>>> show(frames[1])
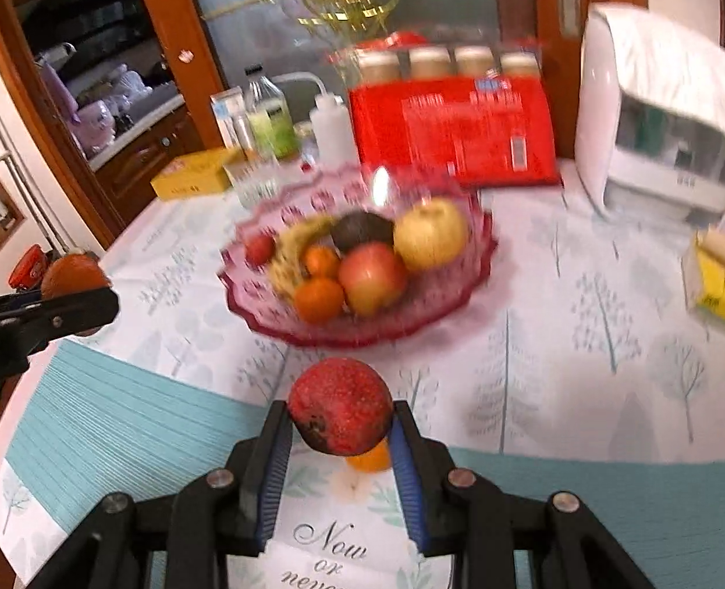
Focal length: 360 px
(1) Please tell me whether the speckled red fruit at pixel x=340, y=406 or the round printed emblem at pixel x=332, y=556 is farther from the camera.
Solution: the round printed emblem
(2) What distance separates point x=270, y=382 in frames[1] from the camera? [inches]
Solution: 12.8 inches
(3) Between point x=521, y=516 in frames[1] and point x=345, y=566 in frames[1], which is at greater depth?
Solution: point x=345, y=566 in frames[1]
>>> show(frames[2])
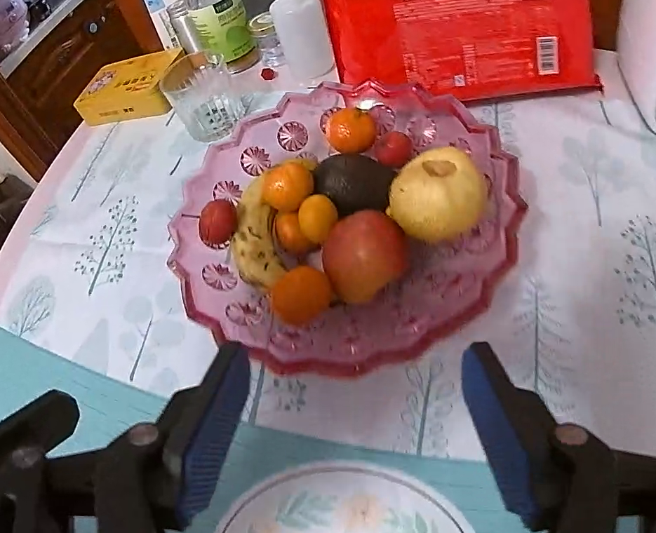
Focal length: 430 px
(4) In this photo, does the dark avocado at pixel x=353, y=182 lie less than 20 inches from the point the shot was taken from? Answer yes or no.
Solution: yes
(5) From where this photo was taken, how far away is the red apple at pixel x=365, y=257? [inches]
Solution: 11.5 inches
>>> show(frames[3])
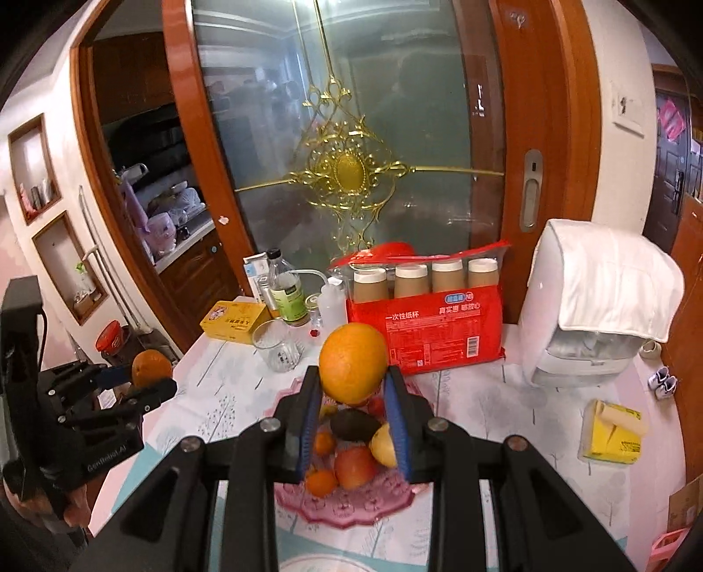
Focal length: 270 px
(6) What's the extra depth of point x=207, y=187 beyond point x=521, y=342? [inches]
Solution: 4.9 inches
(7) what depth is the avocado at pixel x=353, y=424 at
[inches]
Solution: 15.1 inches
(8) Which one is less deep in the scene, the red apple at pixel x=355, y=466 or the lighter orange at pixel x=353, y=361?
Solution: the lighter orange
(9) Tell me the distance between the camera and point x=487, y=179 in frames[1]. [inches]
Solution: 17.7 inches
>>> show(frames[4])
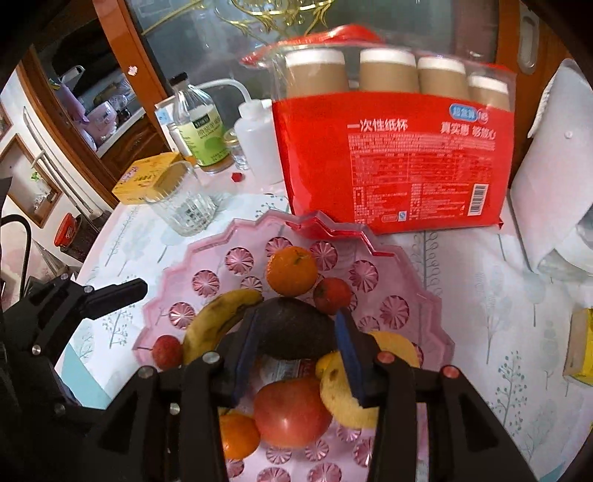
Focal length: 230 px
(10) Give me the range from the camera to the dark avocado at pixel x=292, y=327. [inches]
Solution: 6.9 inches
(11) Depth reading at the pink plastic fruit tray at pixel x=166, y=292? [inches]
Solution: 7.8 inches
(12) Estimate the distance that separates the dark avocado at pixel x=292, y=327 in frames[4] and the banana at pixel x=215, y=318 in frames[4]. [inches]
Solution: 2.9 inches
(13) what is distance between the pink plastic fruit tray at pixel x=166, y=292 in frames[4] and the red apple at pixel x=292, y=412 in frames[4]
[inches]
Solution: 6.4 inches
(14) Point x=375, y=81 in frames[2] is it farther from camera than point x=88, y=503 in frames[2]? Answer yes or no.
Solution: yes
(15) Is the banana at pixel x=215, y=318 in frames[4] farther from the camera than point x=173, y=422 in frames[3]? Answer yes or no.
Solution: no
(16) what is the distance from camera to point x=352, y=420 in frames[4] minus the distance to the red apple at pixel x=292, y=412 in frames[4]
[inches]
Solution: -0.8 inches
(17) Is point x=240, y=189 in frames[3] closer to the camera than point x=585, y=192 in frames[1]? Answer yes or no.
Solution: no
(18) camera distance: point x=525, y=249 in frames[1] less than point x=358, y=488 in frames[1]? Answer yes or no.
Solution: no
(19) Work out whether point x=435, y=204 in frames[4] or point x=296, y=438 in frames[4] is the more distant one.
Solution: point x=435, y=204 in frames[4]
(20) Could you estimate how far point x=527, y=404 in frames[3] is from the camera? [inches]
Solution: 15.3 inches
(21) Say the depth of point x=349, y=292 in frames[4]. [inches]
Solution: 7.3 inches
